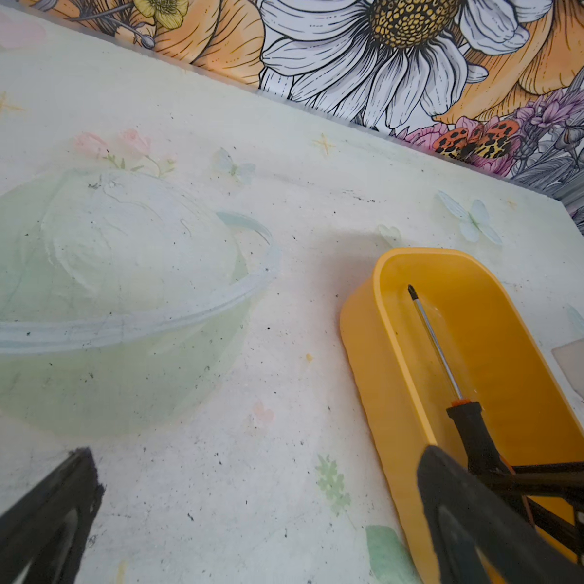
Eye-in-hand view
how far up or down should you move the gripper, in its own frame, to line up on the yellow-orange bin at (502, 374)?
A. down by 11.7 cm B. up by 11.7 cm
A.
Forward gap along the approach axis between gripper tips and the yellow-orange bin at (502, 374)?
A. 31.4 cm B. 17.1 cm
B.
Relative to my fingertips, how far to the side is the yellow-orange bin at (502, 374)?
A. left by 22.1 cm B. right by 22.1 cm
B.
